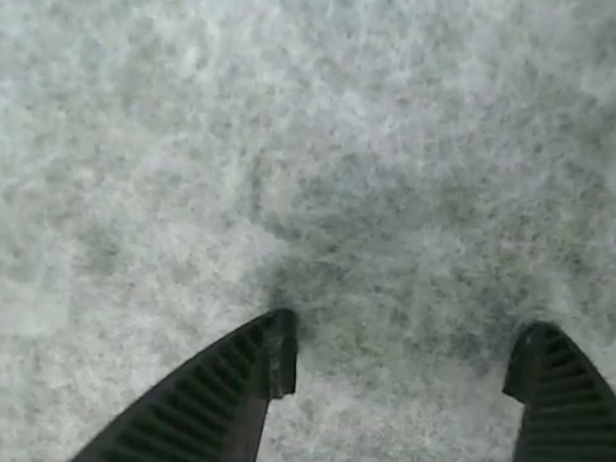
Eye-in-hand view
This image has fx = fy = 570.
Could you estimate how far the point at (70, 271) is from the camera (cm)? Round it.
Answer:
about 12 cm
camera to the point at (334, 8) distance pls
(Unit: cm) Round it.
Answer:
about 10 cm
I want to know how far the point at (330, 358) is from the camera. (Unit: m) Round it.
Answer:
about 0.12 m
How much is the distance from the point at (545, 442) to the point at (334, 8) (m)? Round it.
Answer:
about 0.08 m
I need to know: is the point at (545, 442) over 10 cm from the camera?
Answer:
no
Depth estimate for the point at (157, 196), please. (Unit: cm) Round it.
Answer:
about 11 cm
